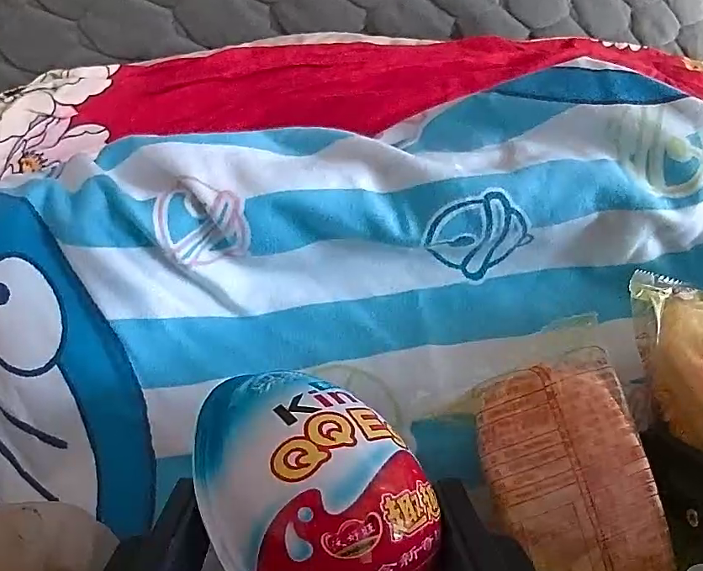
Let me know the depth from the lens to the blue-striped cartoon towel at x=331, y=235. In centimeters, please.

About 15.9 centimetres.

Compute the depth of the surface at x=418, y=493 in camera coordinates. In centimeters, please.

About 9.2 centimetres.

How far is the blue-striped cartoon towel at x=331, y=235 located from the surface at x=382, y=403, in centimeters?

About 5.3 centimetres.

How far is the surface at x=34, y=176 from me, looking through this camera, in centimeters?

About 15.1 centimetres.

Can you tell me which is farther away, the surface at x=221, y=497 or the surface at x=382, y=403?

The surface at x=382, y=403.

